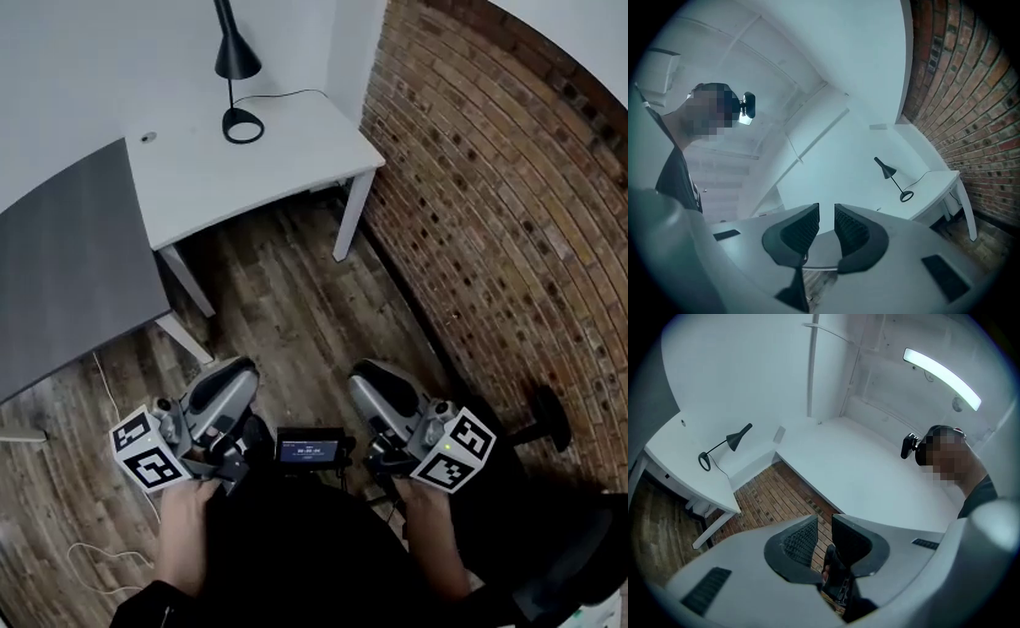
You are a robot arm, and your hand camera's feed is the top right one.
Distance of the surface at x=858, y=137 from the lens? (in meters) I'd estimate 1.173 m.
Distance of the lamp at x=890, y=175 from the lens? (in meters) I'd estimate 0.699 m.
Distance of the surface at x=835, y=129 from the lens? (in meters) I'd estimate 1.364 m.
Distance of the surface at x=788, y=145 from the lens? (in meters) I'd estimate 1.779 m.
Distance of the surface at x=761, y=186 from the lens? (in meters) I'd estimate 2.207 m.
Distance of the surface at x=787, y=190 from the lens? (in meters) I'd estimate 1.719 m.
